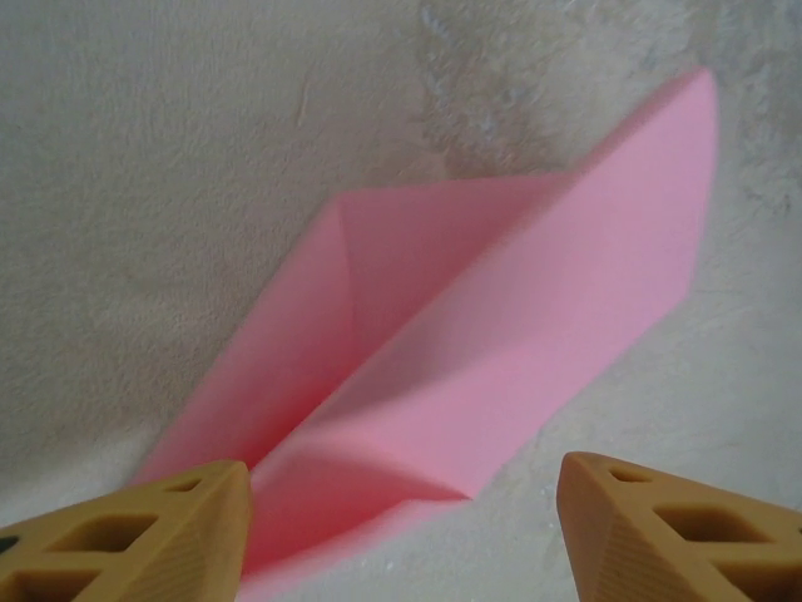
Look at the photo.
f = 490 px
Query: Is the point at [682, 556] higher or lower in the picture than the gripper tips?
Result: lower
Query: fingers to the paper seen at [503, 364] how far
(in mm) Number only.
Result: 64
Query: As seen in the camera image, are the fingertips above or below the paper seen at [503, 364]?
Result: below
